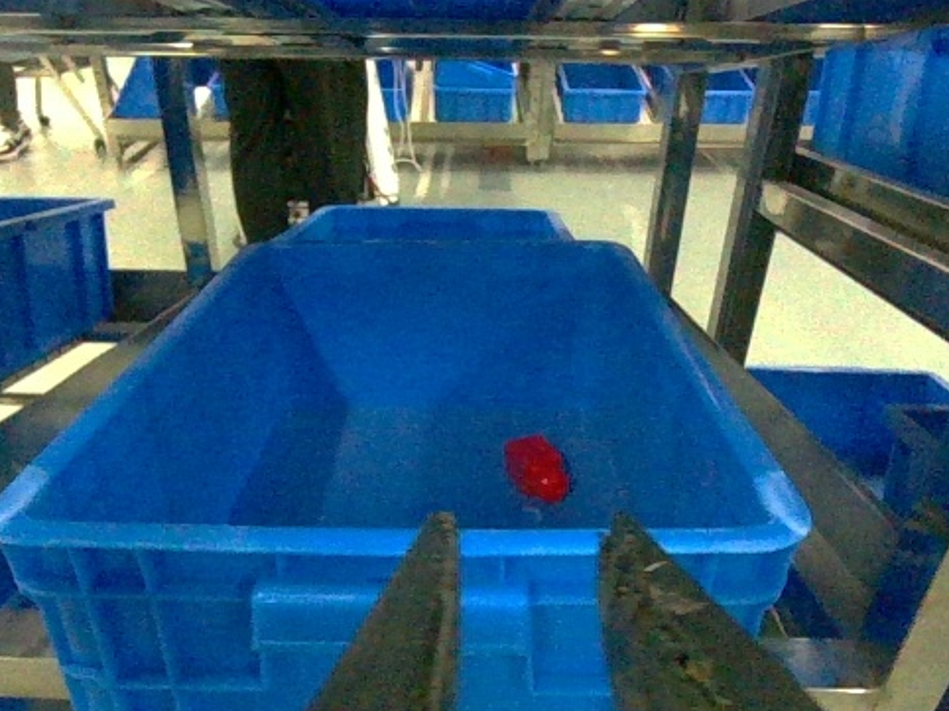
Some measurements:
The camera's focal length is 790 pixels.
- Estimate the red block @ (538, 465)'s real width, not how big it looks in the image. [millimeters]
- 46 millimeters
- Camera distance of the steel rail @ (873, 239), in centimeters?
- 75.8 centimeters
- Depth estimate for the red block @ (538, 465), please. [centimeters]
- 60.6 centimeters
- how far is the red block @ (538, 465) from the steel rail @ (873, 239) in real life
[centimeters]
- 42.5 centimeters
